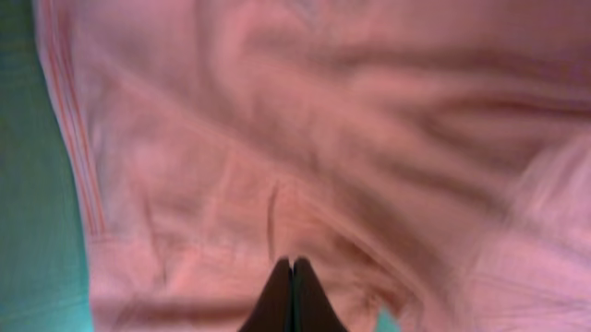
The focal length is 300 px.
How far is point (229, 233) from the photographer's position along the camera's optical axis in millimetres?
205

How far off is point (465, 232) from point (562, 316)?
0.135m

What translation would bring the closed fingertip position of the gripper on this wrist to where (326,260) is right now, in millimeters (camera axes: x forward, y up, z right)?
(123, -35, 23)

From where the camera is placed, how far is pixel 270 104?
18.1 cm

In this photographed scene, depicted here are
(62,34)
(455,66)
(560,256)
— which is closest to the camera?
(62,34)

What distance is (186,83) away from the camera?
6.82 inches

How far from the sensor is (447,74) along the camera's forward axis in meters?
0.183

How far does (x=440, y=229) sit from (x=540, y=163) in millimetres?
82

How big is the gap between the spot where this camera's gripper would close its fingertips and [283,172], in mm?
105

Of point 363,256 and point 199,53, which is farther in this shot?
point 363,256

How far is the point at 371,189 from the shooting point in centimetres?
20.4

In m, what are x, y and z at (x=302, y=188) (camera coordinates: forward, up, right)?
(0.200, -0.015, 0.004)

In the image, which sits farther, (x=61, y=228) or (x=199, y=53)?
(x=61, y=228)

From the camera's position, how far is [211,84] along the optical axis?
6.88 inches

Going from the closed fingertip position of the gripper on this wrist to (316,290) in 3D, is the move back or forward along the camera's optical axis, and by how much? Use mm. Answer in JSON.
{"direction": "back", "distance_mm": 25}

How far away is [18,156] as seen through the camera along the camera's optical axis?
180 millimetres

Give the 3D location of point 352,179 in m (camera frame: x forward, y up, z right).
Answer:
(0.200, -0.008, 0.037)

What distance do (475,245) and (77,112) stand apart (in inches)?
11.11

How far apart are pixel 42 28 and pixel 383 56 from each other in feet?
0.623

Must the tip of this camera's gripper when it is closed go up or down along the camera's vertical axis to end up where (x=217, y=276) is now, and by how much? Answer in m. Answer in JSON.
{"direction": "down", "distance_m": 0.045}

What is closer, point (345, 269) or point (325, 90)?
point (325, 90)

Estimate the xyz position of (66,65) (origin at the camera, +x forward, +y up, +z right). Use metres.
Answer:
(0.164, 0.056, -0.127)

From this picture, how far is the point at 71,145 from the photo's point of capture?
0.583ft

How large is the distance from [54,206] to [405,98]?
23.4 cm

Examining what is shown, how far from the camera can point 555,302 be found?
0.249 meters

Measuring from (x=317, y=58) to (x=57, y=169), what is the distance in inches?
6.82

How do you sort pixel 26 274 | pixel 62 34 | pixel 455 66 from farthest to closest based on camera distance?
pixel 26 274, pixel 455 66, pixel 62 34
